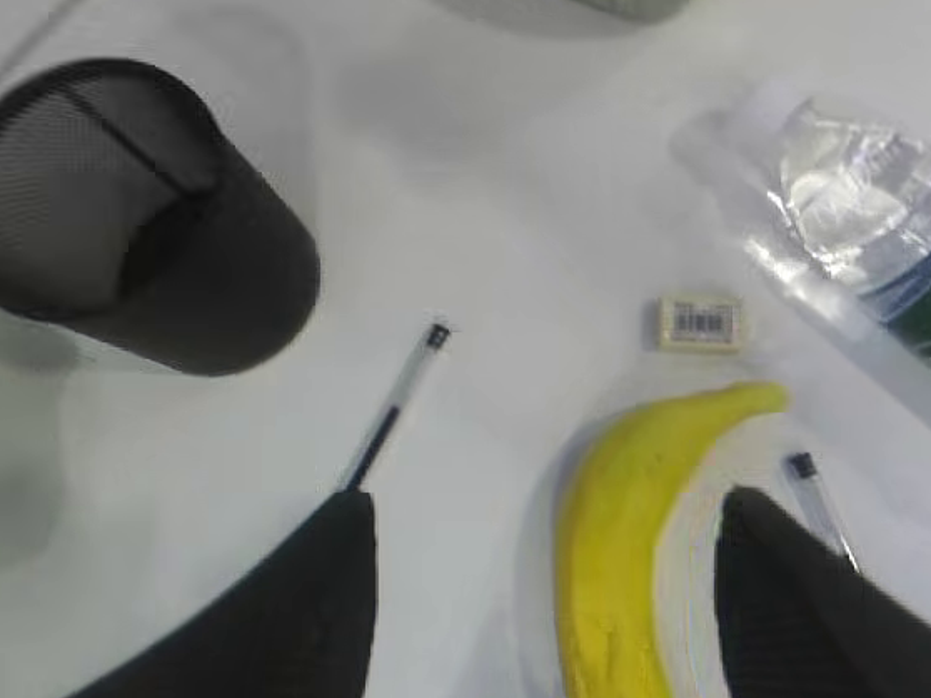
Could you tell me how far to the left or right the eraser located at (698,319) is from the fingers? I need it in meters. Something like 0.062 meters to the right.
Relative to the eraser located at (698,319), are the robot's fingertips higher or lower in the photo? The robot's fingertips are lower in the photo.
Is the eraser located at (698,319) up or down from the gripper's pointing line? You'd move down.
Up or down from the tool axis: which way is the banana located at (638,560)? Shift down.
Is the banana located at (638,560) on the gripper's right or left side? Right.
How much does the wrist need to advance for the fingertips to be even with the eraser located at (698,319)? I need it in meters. 0.198 meters or so.
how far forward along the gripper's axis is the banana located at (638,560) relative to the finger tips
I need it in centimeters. 12.9 centimeters.
